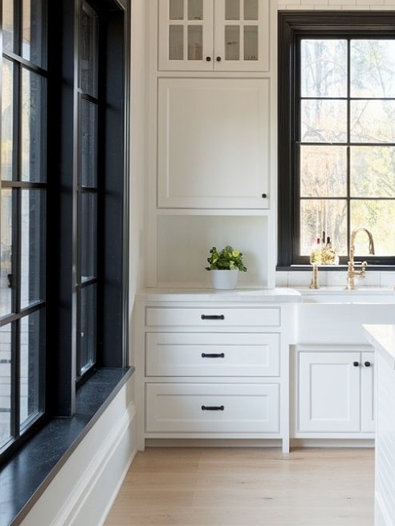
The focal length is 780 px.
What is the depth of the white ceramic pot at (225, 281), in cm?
465.6
